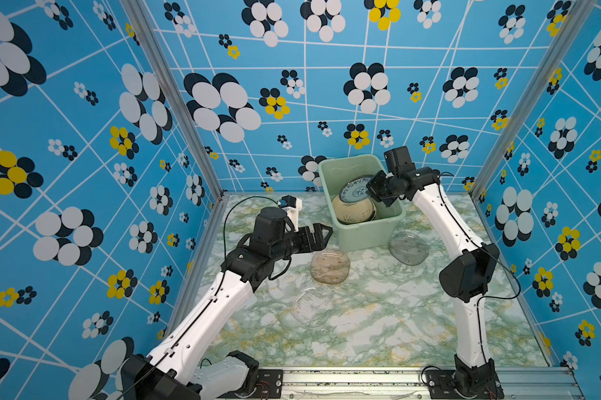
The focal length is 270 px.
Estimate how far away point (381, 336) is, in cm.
84.1
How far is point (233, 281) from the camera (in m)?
0.491
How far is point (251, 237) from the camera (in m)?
0.559
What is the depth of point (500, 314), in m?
0.876
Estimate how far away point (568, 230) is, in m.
0.774
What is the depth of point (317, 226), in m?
0.649
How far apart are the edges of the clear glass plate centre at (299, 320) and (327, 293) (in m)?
0.124
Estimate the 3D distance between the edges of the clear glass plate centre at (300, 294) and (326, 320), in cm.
12.4
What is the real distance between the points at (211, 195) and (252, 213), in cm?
23.4
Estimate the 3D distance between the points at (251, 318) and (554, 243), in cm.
98.8
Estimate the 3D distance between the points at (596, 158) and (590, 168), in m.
0.027
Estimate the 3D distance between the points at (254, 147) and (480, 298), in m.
0.936
